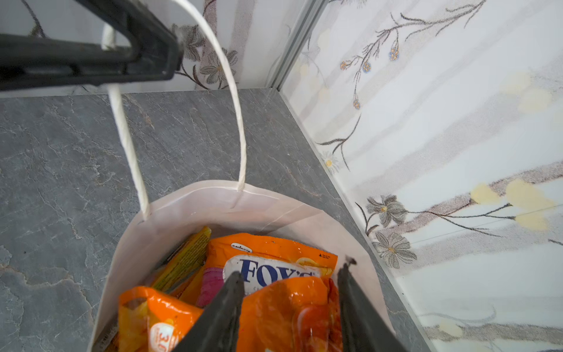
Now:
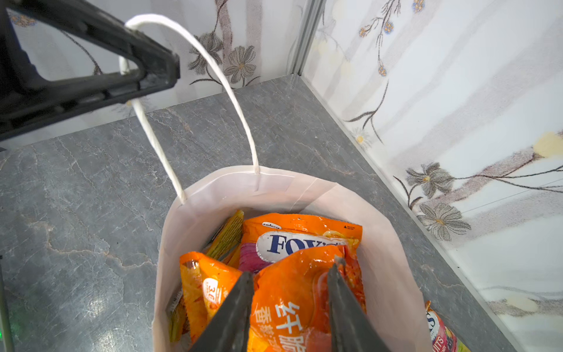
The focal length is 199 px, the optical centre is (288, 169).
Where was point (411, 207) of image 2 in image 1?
[368, 233]
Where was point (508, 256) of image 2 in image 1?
[444, 286]
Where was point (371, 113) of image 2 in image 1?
[342, 141]
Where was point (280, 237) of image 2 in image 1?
[251, 262]
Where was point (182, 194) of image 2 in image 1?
[148, 208]
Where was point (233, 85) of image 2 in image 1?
[208, 86]
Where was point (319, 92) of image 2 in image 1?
[295, 111]
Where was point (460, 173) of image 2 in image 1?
[412, 208]
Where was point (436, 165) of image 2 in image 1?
[394, 197]
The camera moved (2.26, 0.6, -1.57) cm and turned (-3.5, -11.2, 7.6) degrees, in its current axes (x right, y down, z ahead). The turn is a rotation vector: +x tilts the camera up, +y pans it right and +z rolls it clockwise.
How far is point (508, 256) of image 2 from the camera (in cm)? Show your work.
Match in image 1: (444, 286)
Lens distortion: small, but non-square pixels can throw off triangulation
Estimated depth ≈ 42.1 cm
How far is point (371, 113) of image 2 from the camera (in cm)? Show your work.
Match in image 1: (342, 141)
Lens distortion: small
Without the rotation = (342, 141) rotated by (3.5, 11.2, -7.6) degrees = (382, 116)
Parallax in x = 382 - 371 = 11 px
Pixels from centre = 382 - 288 = 94 px
Depth = (focal length * move right - pixels from centre * move ahead) / parallax = (199 * 2.26 - 94 * (-1.57)) / 11 = (449.74 - (-147.58)) / 11 = 597.32 / 11 = 54.3 cm
